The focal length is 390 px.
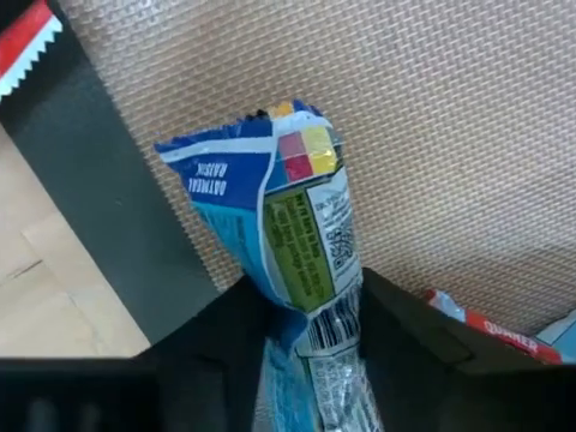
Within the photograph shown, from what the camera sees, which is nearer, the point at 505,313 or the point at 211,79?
the point at 211,79

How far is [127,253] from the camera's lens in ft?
0.343

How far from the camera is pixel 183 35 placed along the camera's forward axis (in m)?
0.086

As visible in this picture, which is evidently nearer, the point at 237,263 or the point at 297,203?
the point at 297,203

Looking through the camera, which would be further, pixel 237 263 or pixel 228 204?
pixel 237 263

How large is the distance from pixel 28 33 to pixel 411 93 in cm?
8.6

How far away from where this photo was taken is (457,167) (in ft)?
0.366

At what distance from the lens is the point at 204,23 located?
3.39 inches

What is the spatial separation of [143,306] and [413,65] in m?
0.098

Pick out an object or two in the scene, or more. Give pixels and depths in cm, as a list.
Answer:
- blue-wrapped bar (301, 228): 8.0 cm

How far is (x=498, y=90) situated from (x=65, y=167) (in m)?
0.113

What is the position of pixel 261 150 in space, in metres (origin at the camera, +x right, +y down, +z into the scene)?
(-0.005, -0.013, 0.078)

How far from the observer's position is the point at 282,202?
78mm

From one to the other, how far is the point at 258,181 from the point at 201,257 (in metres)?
0.041

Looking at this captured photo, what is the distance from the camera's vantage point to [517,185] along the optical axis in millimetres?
117

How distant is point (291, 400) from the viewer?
94mm

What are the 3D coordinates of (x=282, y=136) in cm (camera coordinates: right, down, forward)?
(-0.1, -1.6, 7.7)

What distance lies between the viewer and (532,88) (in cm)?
10.6
